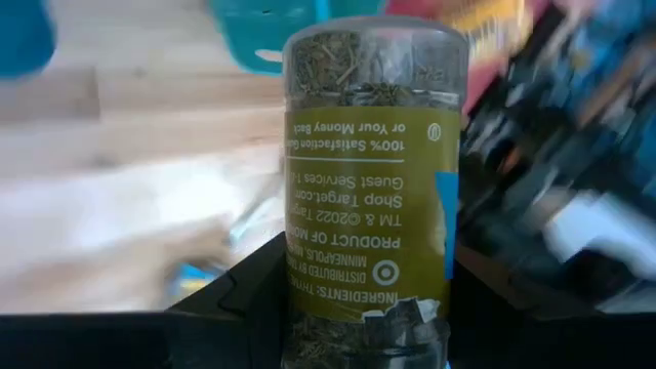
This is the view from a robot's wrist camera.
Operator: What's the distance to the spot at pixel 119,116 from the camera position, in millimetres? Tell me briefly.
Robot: Roughly 219 millimetres.
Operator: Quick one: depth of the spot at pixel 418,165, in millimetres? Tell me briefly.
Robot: Close to 69 millimetres.
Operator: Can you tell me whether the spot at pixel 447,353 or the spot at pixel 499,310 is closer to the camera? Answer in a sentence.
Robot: It looks like the spot at pixel 499,310 is nearer.
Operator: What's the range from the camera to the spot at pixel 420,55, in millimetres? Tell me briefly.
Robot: About 67 millimetres.
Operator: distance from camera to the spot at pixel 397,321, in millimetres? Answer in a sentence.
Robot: That's 70 millimetres.
